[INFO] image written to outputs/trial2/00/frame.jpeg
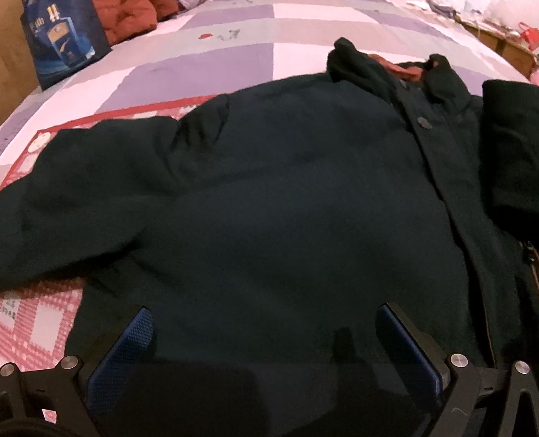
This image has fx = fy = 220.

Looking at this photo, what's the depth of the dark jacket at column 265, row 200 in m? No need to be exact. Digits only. 0.14
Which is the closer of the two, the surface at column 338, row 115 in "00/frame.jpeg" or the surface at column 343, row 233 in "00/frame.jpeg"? surface at column 343, row 233 in "00/frame.jpeg"
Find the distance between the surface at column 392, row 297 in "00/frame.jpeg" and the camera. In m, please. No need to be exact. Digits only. 0.11
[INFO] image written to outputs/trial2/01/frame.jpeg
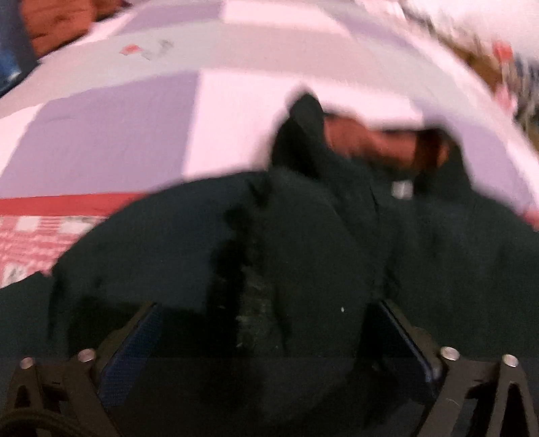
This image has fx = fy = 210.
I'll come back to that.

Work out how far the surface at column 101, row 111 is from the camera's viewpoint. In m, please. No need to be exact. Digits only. 0.15
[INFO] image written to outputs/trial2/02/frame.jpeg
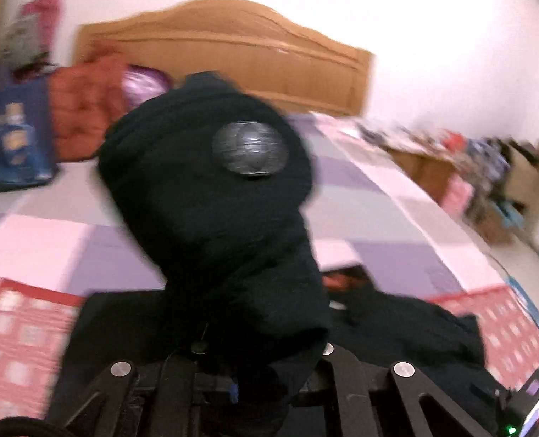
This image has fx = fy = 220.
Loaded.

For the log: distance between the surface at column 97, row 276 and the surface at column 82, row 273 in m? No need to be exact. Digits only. 0.03
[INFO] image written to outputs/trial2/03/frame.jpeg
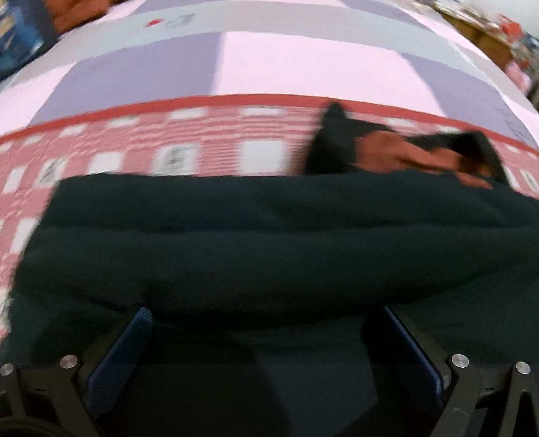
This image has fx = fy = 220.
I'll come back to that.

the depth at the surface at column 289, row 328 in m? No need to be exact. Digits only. 0.09
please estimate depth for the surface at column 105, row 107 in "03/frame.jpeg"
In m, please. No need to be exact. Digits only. 0.19
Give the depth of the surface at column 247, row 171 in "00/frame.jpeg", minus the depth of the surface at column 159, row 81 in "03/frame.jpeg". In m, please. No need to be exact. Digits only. -0.06
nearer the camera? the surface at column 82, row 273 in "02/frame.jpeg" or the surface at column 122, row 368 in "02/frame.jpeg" surface at column 122, row 368 in "02/frame.jpeg"
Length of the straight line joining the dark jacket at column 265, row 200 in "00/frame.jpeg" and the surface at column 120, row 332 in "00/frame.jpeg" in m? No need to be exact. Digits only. 0.11
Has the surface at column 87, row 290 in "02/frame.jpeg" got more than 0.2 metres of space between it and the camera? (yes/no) yes
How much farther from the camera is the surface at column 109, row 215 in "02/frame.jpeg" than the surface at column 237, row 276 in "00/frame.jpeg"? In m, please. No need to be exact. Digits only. 0.26
